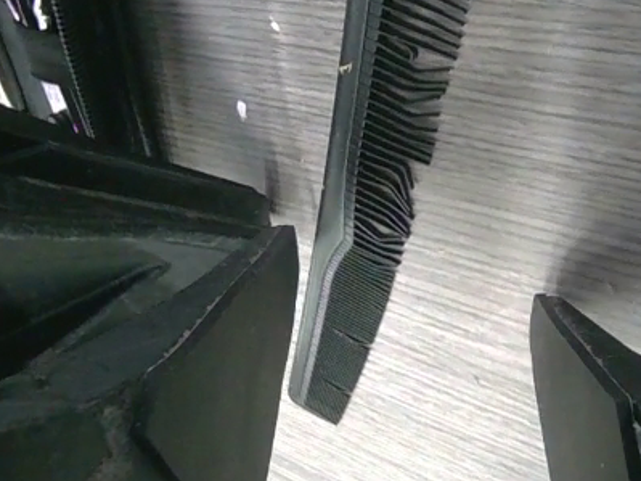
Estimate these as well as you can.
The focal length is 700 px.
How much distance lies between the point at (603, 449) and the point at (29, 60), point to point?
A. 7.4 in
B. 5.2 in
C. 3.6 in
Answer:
A
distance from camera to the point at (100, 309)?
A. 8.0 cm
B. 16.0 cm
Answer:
B
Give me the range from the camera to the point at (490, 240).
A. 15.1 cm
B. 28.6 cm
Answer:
A
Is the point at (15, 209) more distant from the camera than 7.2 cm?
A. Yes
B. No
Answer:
A
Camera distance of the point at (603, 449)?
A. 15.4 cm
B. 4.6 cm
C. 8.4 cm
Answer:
C
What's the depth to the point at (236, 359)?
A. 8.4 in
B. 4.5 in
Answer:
B
